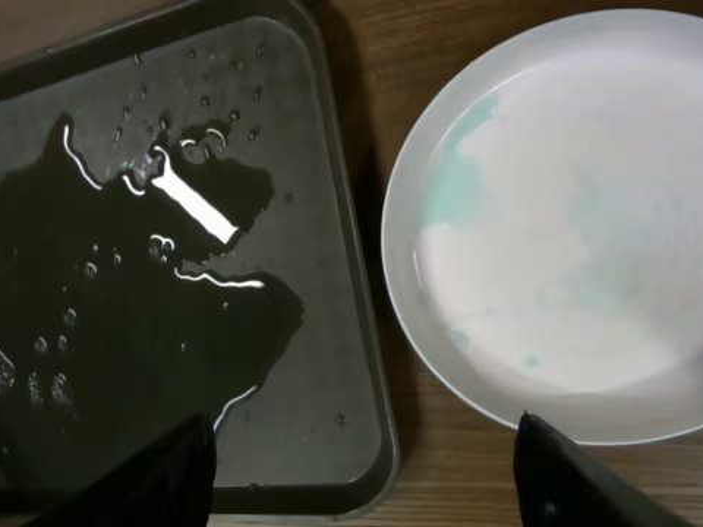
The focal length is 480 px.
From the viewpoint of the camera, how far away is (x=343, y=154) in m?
0.245

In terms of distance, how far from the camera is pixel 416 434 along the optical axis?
0.871ft

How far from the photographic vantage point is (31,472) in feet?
1.159

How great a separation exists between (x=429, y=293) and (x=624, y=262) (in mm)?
94

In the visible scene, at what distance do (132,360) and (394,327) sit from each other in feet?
0.581

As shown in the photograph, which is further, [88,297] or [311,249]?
[88,297]

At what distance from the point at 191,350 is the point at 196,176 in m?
0.108

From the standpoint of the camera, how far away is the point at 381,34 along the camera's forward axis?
0.244 metres

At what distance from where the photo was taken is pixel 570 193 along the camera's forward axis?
225mm

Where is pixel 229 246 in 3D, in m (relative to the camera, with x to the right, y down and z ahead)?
(-0.072, -0.010, 0.282)

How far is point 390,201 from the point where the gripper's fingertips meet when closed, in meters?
0.147

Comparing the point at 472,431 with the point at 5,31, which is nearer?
the point at 472,431

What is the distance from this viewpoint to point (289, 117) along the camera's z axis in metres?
0.262

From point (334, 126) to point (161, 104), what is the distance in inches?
4.45

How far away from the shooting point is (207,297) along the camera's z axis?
11.46 inches

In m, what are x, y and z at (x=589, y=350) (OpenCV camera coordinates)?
(0.118, 0.043, 0.230)

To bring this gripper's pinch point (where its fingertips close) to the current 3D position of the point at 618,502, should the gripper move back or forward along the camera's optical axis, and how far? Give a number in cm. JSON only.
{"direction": "back", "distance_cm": 3.5}

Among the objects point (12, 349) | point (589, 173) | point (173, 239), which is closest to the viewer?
point (589, 173)

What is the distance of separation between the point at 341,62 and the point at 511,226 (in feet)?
0.406

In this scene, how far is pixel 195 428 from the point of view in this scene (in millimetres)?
87

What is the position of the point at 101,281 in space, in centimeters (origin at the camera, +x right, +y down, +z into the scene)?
(-16.2, 1.2, 31.2)

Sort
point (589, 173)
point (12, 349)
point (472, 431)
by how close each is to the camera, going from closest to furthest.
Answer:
point (589, 173) → point (472, 431) → point (12, 349)

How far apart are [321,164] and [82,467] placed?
0.274 m

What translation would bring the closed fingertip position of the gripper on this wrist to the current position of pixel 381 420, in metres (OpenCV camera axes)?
(0.015, 0.054, 0.173)

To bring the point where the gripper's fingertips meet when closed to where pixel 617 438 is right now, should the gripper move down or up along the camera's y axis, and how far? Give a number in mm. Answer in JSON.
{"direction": "down", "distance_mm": 46}

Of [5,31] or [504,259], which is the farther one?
[5,31]

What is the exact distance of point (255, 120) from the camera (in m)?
0.267
